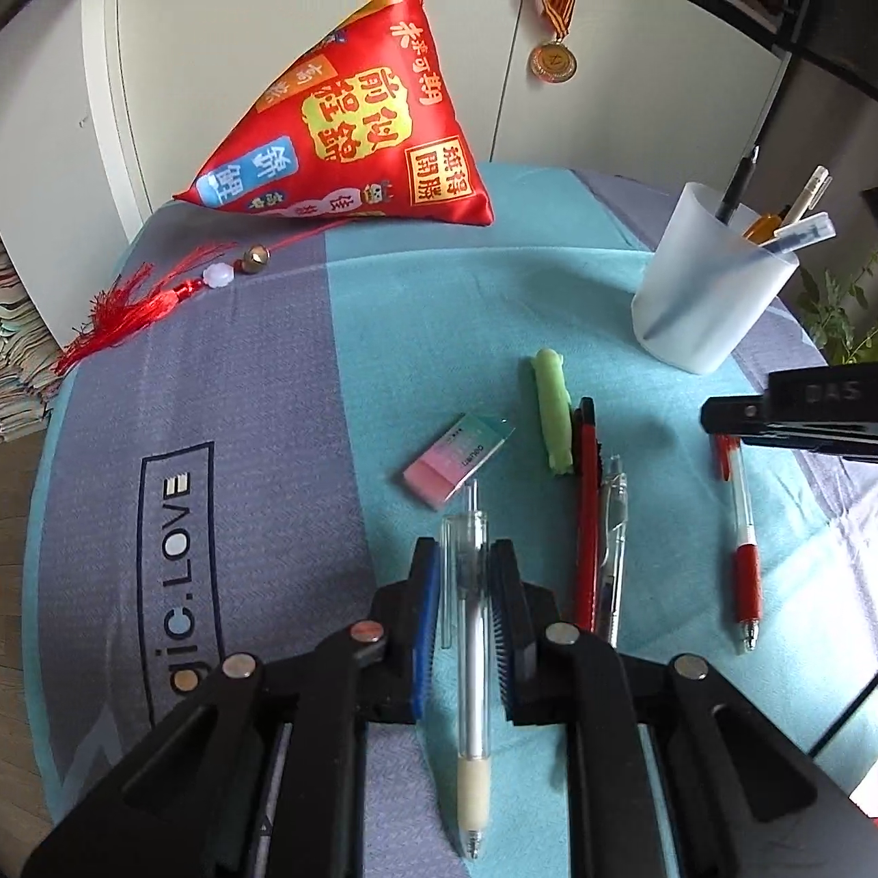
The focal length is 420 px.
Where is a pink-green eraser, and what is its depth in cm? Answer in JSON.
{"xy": [457, 458], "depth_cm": 16.5}
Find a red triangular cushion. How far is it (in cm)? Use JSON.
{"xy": [346, 136], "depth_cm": 18.1}
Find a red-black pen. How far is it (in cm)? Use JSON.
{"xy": [585, 505], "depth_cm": 16.1}
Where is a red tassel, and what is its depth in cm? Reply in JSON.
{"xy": [132, 308], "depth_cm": 18.4}
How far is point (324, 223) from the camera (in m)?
0.26
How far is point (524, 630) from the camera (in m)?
0.08
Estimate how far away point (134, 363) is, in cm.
17.4
